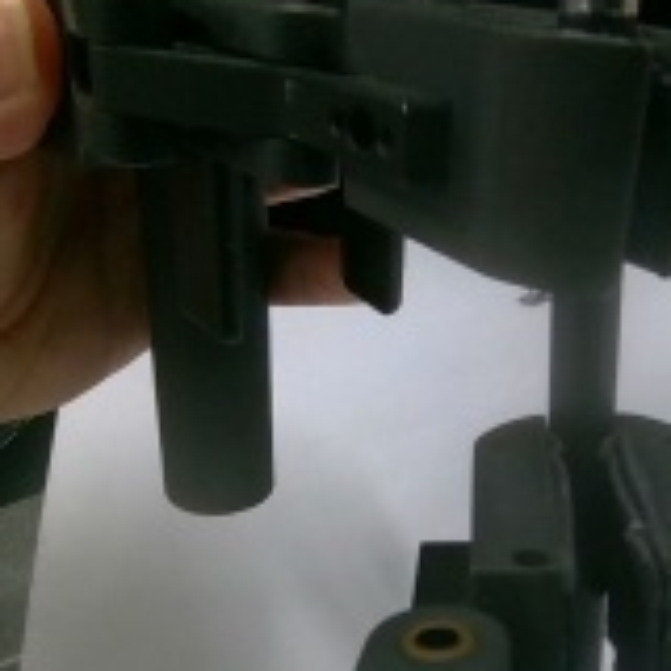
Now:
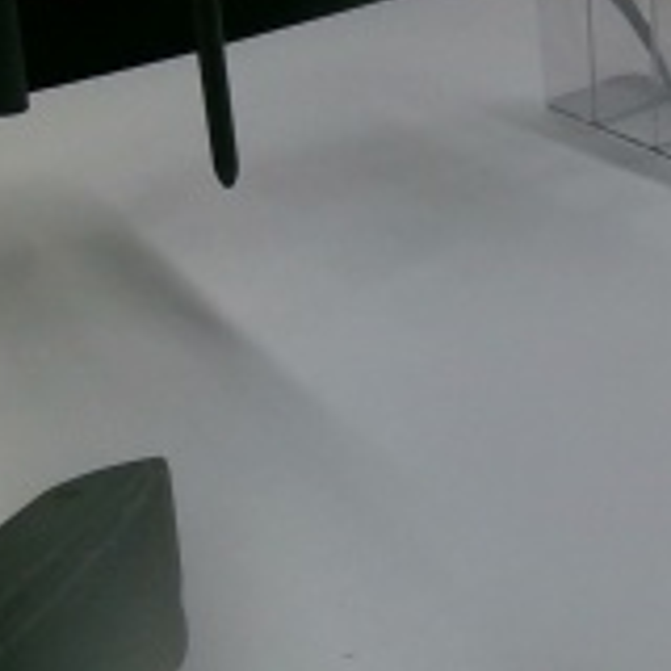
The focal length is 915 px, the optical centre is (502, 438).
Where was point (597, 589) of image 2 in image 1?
out of view
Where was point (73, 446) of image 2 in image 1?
out of view
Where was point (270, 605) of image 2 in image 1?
out of view
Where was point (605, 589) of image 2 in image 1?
out of view
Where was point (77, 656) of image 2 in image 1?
on the gripper
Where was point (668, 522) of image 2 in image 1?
out of view
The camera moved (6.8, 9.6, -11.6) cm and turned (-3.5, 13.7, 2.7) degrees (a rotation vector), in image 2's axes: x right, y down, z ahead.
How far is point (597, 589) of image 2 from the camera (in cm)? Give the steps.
Match in image 1: out of view, so can't triangulate
Depth by eye ≈ 20.1 cm
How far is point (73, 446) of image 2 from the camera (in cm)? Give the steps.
Match in image 1: out of view, so can't triangulate
Depth by eye ≈ 26.7 cm
